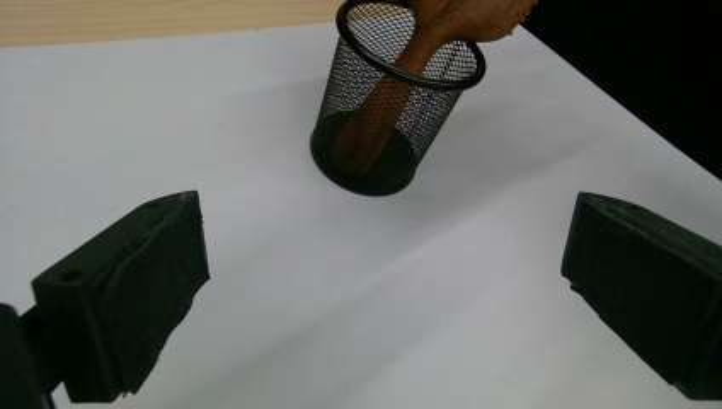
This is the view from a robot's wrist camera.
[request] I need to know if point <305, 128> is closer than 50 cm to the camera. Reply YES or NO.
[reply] YES
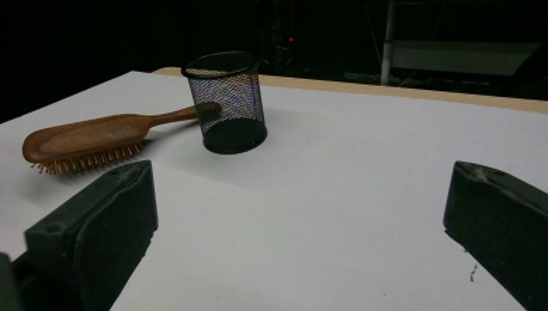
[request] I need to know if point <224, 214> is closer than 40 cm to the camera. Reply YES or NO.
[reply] YES
